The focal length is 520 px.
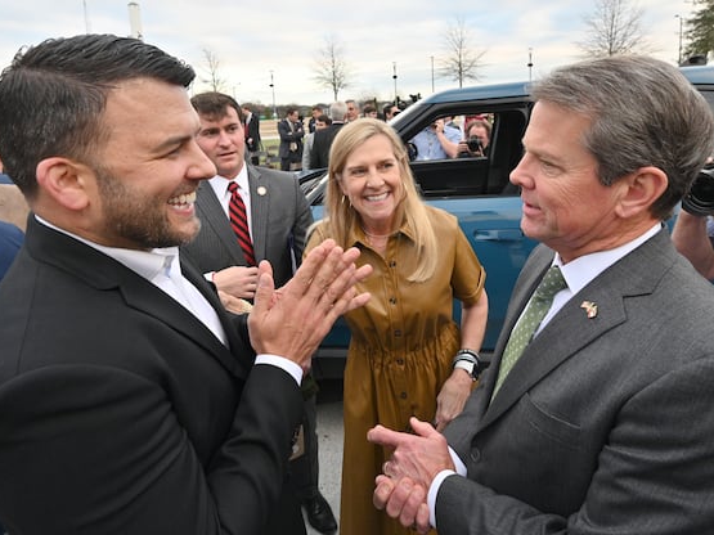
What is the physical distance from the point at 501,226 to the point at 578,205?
2.03 m

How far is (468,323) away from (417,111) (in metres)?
1.68

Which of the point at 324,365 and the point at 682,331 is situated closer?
the point at 682,331

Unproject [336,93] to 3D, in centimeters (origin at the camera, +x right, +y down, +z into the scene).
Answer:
(-149, -1260, 3776)

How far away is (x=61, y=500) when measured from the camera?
87 cm

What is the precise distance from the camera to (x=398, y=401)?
7.26ft

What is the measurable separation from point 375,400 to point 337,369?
123 cm

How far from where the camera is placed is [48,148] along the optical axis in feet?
3.44

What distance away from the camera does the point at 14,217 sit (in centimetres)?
306

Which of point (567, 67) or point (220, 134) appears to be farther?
point (220, 134)

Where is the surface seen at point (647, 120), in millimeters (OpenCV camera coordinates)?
(619, -313, 1109)

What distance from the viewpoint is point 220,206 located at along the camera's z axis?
8.24 ft

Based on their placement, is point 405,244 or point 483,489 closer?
point 483,489

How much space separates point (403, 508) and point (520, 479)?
0.33 meters

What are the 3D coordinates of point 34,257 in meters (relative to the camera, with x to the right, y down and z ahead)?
(-0.66, -0.02, 1.07)

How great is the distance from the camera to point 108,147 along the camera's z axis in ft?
3.49

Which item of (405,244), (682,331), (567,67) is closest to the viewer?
(682,331)

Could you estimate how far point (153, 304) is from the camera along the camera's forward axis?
1.11 m

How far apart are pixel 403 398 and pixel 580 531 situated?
1.18 meters

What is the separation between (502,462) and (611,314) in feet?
1.44

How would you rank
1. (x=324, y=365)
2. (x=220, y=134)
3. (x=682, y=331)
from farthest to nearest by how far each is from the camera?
(x=324, y=365) → (x=220, y=134) → (x=682, y=331)

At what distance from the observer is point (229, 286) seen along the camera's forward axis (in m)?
2.24

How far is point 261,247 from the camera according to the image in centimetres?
254
